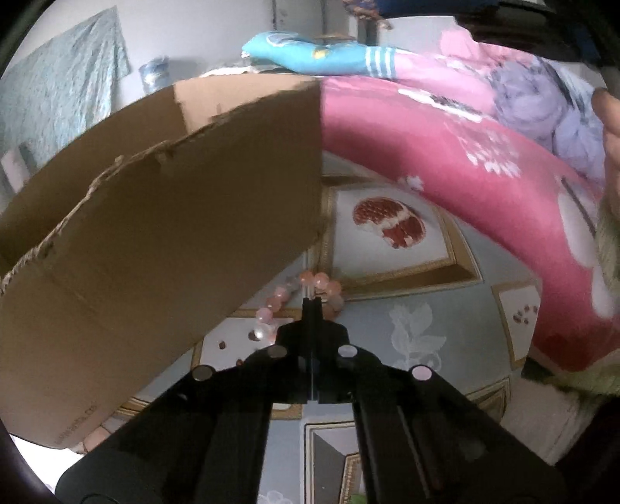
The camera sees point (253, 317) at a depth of 14.8 centimetres.
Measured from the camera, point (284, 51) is 56.9 centimetres away.
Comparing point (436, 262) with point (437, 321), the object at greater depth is point (436, 262).
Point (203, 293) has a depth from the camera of 11.7 centimetres.
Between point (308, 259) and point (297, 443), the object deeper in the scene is point (308, 259).
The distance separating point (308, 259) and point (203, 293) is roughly 8.4 centimetres.
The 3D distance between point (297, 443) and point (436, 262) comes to 16.3 centimetres.
